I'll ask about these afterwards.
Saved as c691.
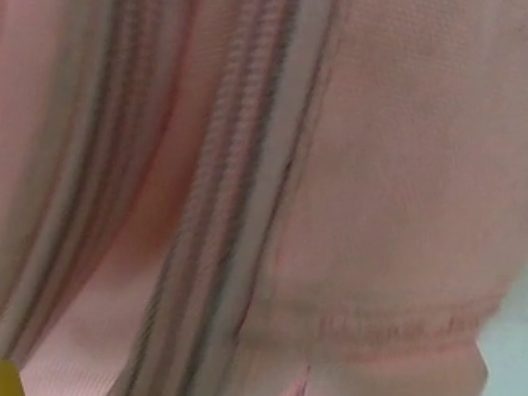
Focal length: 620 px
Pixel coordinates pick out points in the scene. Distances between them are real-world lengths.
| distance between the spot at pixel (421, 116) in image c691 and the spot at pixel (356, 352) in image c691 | 39 mm |
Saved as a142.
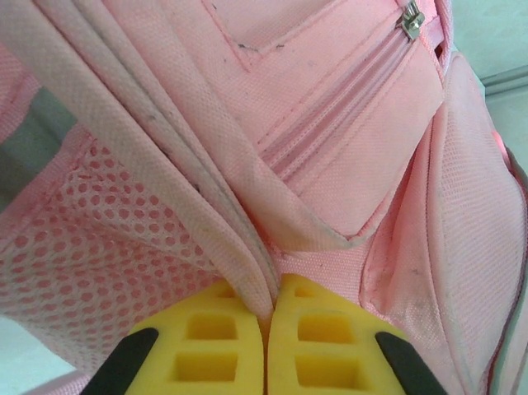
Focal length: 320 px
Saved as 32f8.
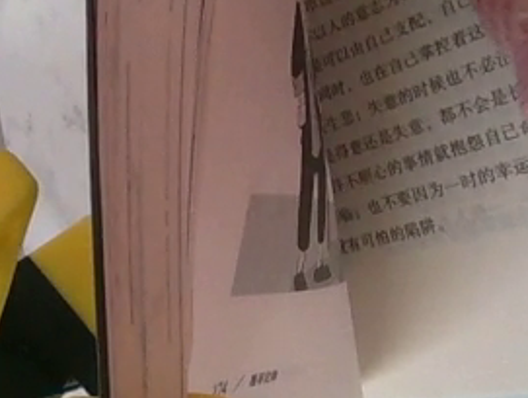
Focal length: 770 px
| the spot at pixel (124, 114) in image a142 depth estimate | 67 mm |
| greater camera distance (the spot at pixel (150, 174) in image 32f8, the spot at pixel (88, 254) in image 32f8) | the spot at pixel (88, 254) in image 32f8 |
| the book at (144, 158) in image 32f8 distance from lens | 68 mm |
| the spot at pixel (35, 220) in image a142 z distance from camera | 80 mm |
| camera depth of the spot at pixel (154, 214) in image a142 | 86 mm |
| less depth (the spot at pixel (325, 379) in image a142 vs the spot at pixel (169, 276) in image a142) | the spot at pixel (325, 379) in image a142 |
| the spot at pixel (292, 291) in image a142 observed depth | 81 mm |
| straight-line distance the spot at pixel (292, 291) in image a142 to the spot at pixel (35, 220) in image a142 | 67 mm |
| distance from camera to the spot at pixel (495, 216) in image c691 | 109 mm |
